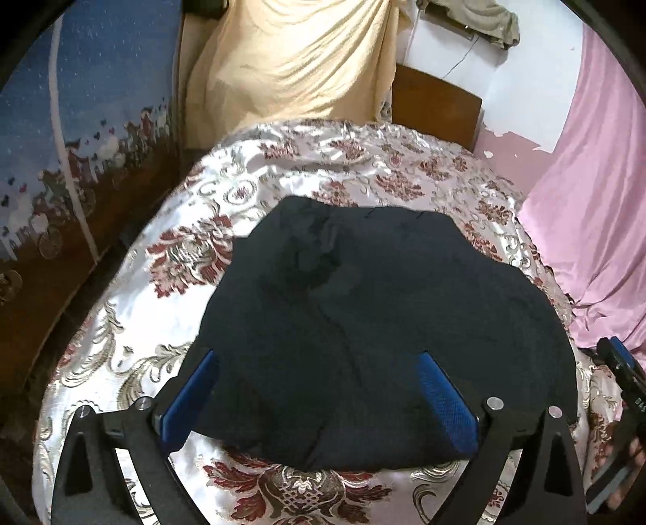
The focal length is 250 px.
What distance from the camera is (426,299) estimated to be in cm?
20.5

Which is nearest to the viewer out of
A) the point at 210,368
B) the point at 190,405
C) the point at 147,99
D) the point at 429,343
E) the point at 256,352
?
the point at 190,405

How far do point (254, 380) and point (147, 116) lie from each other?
1.079 m

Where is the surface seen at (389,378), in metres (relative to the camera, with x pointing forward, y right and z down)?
(0.166, 0.048, 0.071)

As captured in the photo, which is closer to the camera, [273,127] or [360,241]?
[360,241]

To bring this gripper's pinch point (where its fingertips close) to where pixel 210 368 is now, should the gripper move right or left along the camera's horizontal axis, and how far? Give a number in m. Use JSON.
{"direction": "left", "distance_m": 0.049}

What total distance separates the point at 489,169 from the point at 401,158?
799 mm

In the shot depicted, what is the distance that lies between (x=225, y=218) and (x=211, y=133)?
105.2 cm

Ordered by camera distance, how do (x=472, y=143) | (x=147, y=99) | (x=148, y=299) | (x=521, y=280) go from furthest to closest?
1. (x=472, y=143)
2. (x=147, y=99)
3. (x=521, y=280)
4. (x=148, y=299)

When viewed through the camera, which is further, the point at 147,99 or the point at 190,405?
the point at 147,99

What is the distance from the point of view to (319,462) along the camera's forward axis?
5.41 inches

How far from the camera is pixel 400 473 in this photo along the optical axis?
0.179 metres

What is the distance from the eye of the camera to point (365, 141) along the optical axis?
100.1 cm

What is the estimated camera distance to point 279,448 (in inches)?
5.47

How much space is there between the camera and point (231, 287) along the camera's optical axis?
0.184m

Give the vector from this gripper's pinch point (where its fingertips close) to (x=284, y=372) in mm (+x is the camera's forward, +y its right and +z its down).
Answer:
(26, -25, 27)

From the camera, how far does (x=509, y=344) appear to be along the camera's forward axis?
0.628 feet

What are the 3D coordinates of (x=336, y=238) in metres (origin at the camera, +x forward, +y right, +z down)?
(0.248, 0.014, -0.042)

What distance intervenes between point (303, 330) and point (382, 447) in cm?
10.6

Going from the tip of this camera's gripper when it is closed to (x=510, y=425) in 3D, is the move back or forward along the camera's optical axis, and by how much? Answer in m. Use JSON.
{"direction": "back", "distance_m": 0.081}

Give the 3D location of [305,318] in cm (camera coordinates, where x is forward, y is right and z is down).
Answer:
(19.3, -1.4, 2.9)

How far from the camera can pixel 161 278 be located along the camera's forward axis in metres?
0.257

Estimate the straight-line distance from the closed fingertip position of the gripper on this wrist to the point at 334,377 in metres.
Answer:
0.053

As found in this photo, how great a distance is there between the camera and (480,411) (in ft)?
0.202

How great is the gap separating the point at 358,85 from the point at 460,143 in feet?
2.911

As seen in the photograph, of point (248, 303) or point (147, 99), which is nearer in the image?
point (248, 303)

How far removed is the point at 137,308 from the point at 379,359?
0.258m
